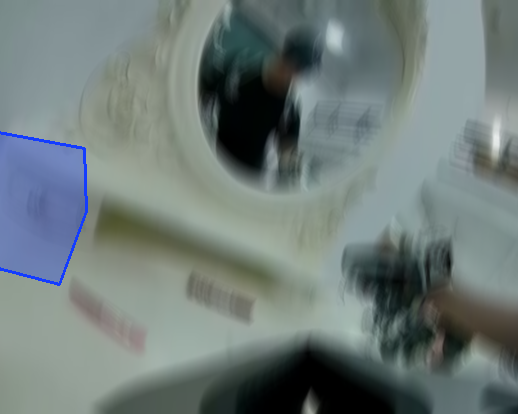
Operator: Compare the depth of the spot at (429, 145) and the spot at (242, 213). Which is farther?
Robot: the spot at (429, 145)
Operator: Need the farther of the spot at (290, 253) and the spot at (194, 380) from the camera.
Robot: the spot at (290, 253)
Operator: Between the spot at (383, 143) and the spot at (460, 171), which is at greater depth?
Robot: the spot at (460, 171)
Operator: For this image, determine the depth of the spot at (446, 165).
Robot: about 199.5 cm
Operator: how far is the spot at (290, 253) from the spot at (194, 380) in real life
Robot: about 48.0 cm
